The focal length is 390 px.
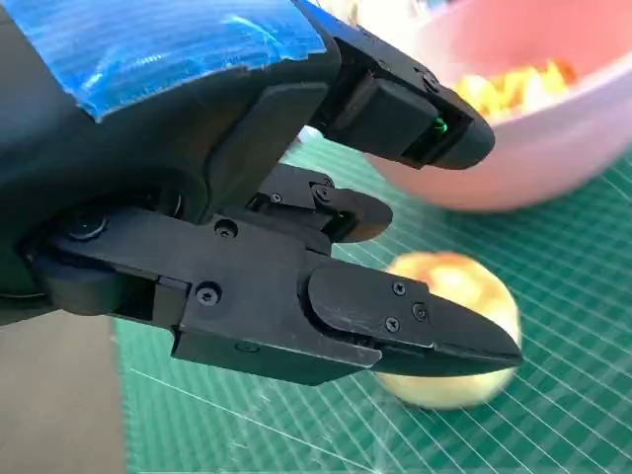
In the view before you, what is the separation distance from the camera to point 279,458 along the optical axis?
20.1 centimetres

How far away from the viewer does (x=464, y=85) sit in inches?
10.15

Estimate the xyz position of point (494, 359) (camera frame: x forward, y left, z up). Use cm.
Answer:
(9.5, -4.5, -3.0)

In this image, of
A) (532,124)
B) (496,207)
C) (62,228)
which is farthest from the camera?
(496,207)

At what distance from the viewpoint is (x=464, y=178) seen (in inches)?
7.77

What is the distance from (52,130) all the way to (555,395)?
196 mm

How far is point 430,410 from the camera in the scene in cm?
18.4

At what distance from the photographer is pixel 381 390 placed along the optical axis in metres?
0.202

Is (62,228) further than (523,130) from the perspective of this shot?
No

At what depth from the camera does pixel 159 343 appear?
319 millimetres

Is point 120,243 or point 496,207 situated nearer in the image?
point 120,243

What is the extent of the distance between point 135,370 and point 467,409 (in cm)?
25.2

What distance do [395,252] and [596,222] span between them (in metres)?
0.117

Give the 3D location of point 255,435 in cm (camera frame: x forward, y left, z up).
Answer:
(21.7, 3.4, -11.1)

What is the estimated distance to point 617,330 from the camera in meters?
0.171

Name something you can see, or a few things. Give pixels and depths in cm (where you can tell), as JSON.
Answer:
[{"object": "bowl", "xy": [553, 158], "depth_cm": 18.1}, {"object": "bun", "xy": [464, 285]}]

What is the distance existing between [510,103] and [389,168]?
0.311 ft

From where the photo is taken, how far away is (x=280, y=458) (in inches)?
7.89
